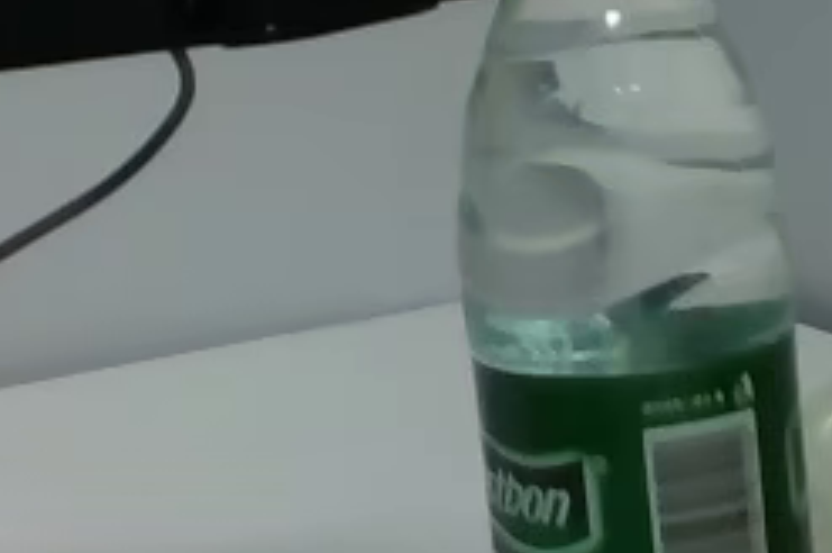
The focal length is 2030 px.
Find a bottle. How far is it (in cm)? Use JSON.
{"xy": [621, 234], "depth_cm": 37.7}
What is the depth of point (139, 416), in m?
0.735
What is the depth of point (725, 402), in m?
0.383
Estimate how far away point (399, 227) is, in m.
0.852
